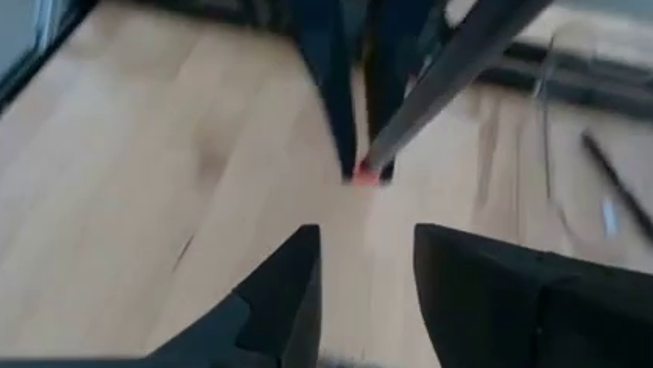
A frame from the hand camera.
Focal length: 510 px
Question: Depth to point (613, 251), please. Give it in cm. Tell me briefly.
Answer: 46.4cm from the camera.

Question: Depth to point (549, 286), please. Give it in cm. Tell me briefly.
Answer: 6.2cm from the camera.

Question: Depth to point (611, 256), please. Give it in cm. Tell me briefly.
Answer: 46.1cm from the camera.

